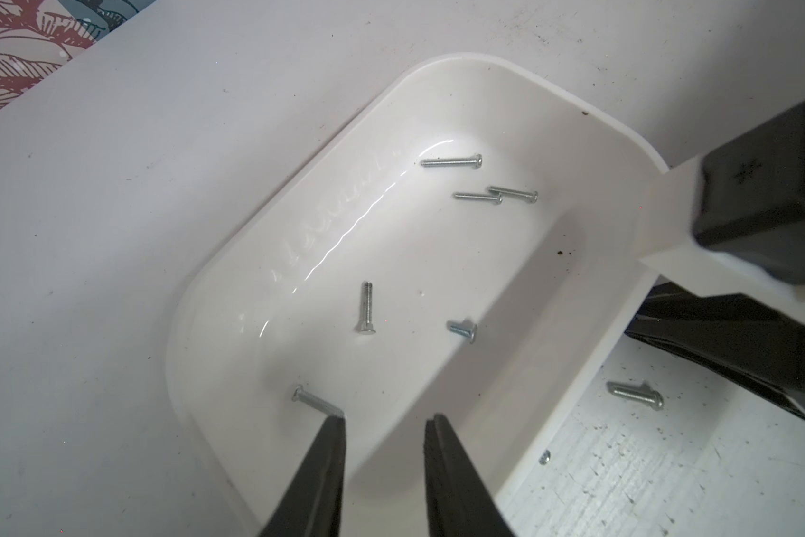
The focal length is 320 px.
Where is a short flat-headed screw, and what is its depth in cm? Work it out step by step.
Location: (516, 193)
Opposite edges: (489, 191), (537, 197)
Size in pixels = sqrt((537 - 489)^2 + (197 - 191)^2) = 48 px
Real size ≈ 3.4 cm
Depth = focal length * real size / size in pixels = 320 * 3.4 / 48 = 22.7 cm
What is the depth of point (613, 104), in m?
0.251
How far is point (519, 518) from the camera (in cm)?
17.0
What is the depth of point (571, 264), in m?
0.211
